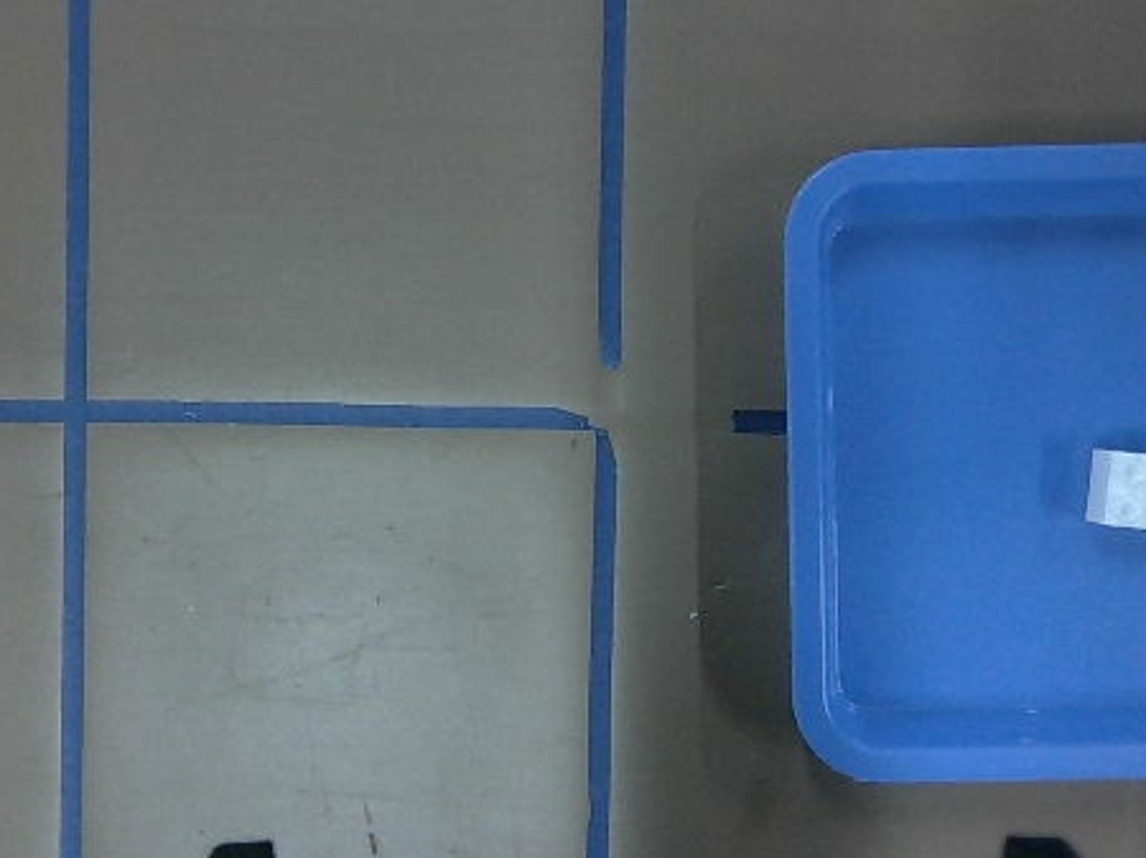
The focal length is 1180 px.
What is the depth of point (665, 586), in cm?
53.5
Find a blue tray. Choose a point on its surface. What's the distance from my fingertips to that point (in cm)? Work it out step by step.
Where the fingertips would meet: pixel (645, 851), depth ≈ 16.0 cm
Blue tray: pixel (1014, 309), depth ≈ 52.6 cm
Ahead = object depth - fingertip depth = 52.6 - 16.0 = 36.6 cm
Right of the fingertips ≈ 19.3 cm
Down from the fingertips ≈ -11.0 cm
Straight-line distance = √(ahead² + right² + down²) = √(36.6² + 19.3² + (-11.0)²) = 42.8 cm
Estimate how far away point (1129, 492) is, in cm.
50.8
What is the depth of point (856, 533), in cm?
53.1
